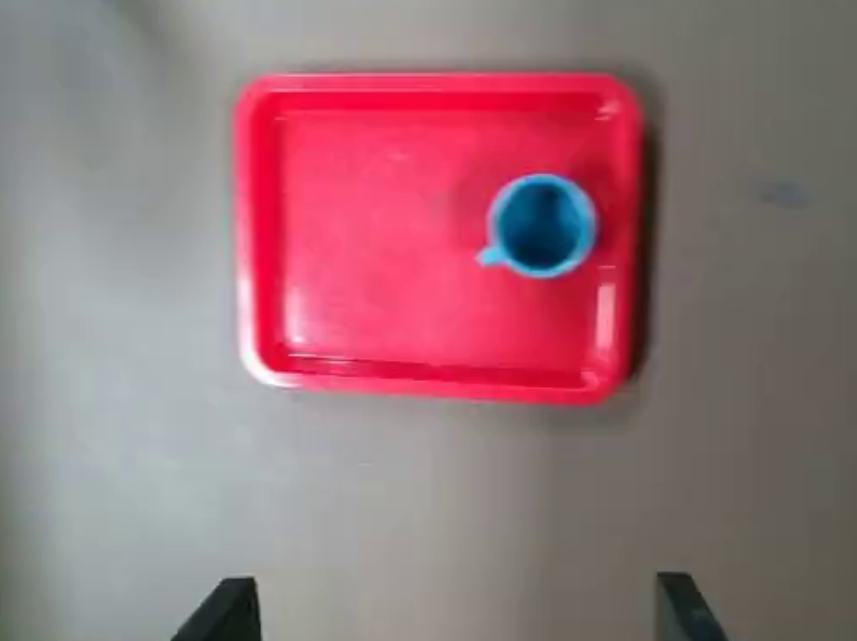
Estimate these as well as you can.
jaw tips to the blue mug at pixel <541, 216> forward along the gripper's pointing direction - 41.4 cm
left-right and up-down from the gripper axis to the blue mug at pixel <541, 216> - 4.1 cm right and 11.4 cm up
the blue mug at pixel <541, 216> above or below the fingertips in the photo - above
